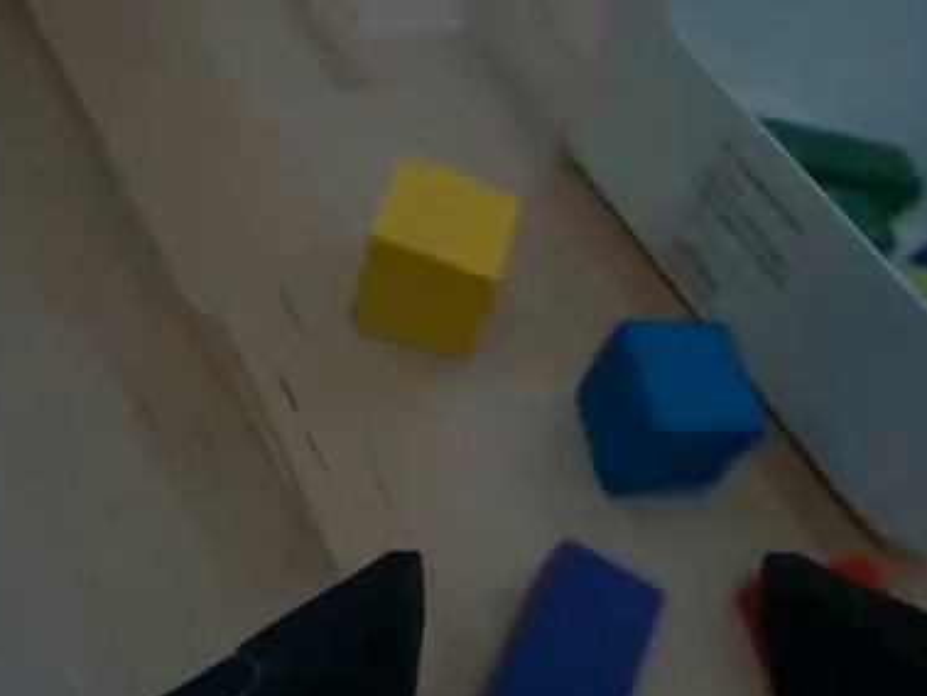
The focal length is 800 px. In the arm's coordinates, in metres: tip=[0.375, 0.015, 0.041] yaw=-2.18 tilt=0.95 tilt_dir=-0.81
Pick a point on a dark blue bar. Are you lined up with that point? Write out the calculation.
Dark blue bar: at (553, 687)
Spot straight below the gripper: (518, 665)
Offset right in the picture ≈ 0.007 m
Offset up in the picture ≈ -0.003 m
Picture right, in the arm's axes = (cos(yaw), sin(yaw)) = (cos(-2.18), sin(-2.18)) = (-0.572, -0.820)
Picture up, in the arm's axes = (-sin(yaw), cos(yaw)) = (0.820, -0.572)
Move = offset right × picture right + offset up × picture up = 0.007 × (-0.572, -0.820) + (-0.003) × (0.820, -0.572) = (-0.006, -0.004) m
Goal = tip + move = (0.375, 0.015) + (-0.006, -0.004) = (0.369, 0.011) m
Distance to move = √((-0.006)² + (-0.004)²) = 0.007 m
Lined up (within 0.02 m)? 0.007 < 0.02, so yes
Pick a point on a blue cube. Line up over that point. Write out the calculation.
Blue cube: at (668, 405)
Spot straight below the gripper: (518, 665)
Offset right in the picture ≈ 0.029 m
Offset up in the picture ≈ 0.055 m
Picture right, in the arm's axes = (cos(yaw), sin(yaw)) = (cos(-2.18), sin(-2.18)) = (-0.572, -0.820)
Picture up, in the arm's axes = (-sin(yaw), cos(yaw)) = (0.820, -0.572)
Move = offset right × picture right + offset up × picture up = 0.029 × (-0.572, -0.820) + 0.055 × (0.820, -0.572) = (0.029, -0.055) m
Goal = tip + move = (0.375, 0.015) + (0.029, -0.055) = (0.404, -0.040) m
Distance to move = √(0.029² + (-0.055)²) = 0.062 m
Lined up before the move (within 0.02 m)? 0.062 ≥ 0.02, so no
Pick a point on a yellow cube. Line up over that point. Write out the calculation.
Yellow cube: at (437, 253)
Spot straight below the gripper: (518, 665)
Offset right in the picture ≈ -0.022 m
Offset up in the picture ≈ 0.084 m
Picture right, in the arm's axes = (cos(yaw), sin(yaw)) = (cos(-2.18), sin(-2.18)) = (-0.572, -0.820)
Picture up, in the arm's axes = (-sin(yaw), cos(yaw)) = (0.820, -0.572)
Move = offset right × picture right + offset up × picture up = -0.022 × (-0.572, -0.820) + 0.084 × (0.820, -0.572) = (0.081, -0.030) m
Goal = tip + move = (0.375, 0.015) + (0.081, -0.030) = (0.456, -0.015) m
Distance to move = √(0.081² + (-0.030)²) = 0.086 m
Lined up before the move (within 0.02 m)? 0.086 ≥ 0.02, so no
